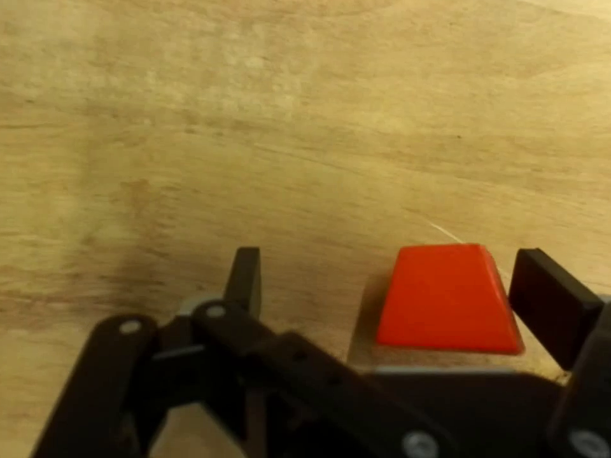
Which lies at a shorter distance from the camera: pixel (609, 84) or the orange block at (449, 299)?
orange block at (449, 299)

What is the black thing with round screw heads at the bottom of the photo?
A robot gripper

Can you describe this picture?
A red trapezoid-shaped block sits on a wooden surface between the dark fingers of a robot gripper.

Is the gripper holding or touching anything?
Its right finger is at or very near the side of the red block, but the gripper hasn't closed around it.

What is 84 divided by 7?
12

